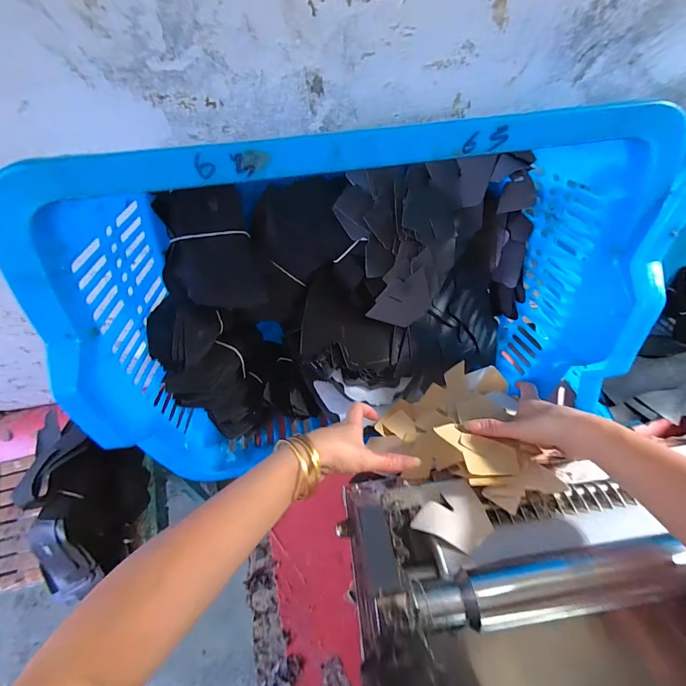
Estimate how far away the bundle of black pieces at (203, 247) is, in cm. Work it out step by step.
Opposite edges: (201, 187), (221, 309)
Real size ≈ 13.5 cm
Apparent size = √((221 − 201)² + (309 − 187)²) = 124 px
Focal length ≈ 350 px
Depth = focal length × real size / apparent size = 350 × 13.5 / 124 = 38.1 cm
